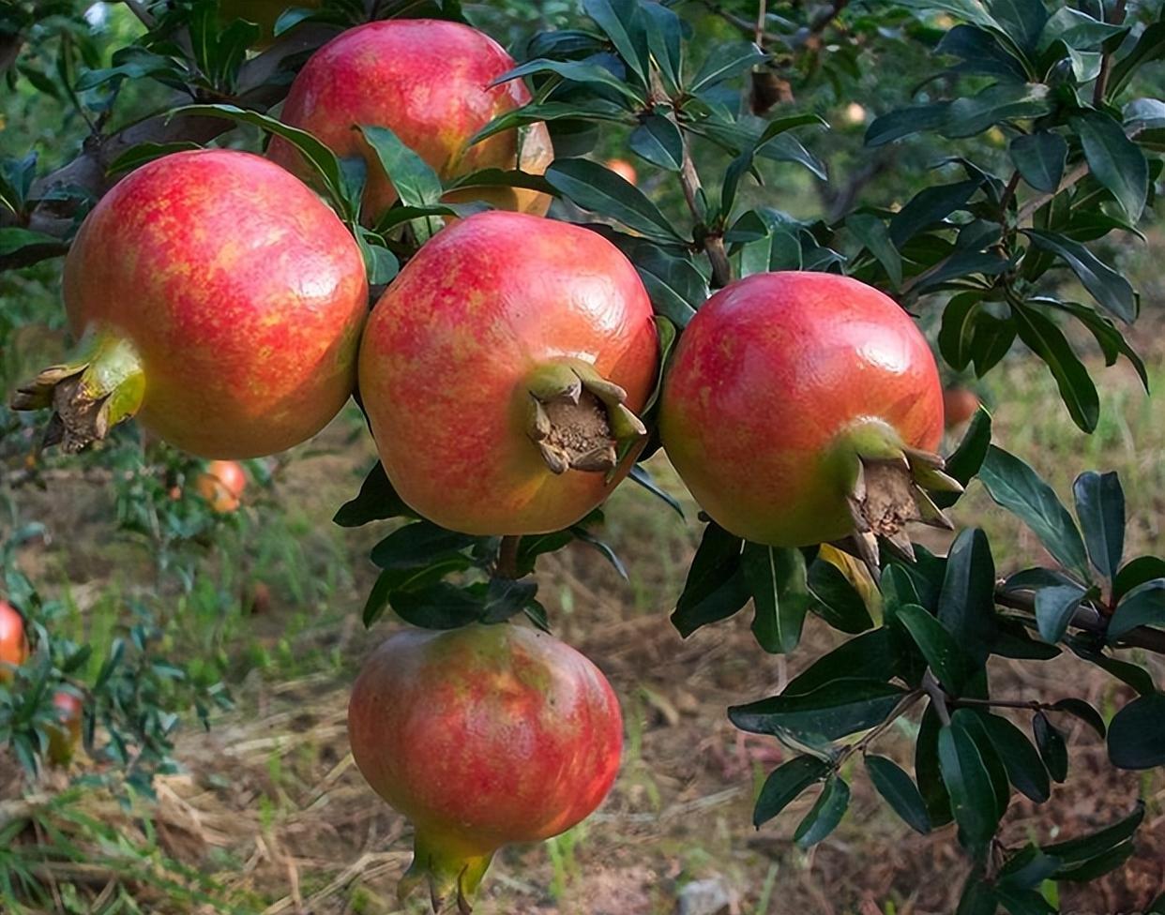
Operator: The green leaf @ column 822, row 709 — depth? Answer in a sentence.
Robot: As far as I can tell, the green leaf @ column 822, row 709 is 0.683 m from the camera.
Operator: Work out how far the ripe pomegranate @ column 208, row 309 is from the camera's viewpoint. Answer in a sentence.
Robot: Along the camera's viewing axis, the ripe pomegranate @ column 208, row 309 is 0.563 m out.
Operator: Which is closer to where the photo was taken from, the surface at column 472, row 53 or the pomegranate calyx @ column 86, row 390? Answer in a sentence.
Robot: In the depth comparison of the surface at column 472, row 53 and the pomegranate calyx @ column 86, row 390, the closer one is the pomegranate calyx @ column 86, row 390.
Operator: The surface at column 799, row 416 is how far from the camera? Answer in a sentence.
Robot: As far as I can tell, the surface at column 799, row 416 is 0.558 m from the camera.
Operator: At what distance from the camera does the surface at column 104, row 288 appear? Answer in a sentence.
Robot: The surface at column 104, row 288 lies at roughly 0.578 m from the camera.
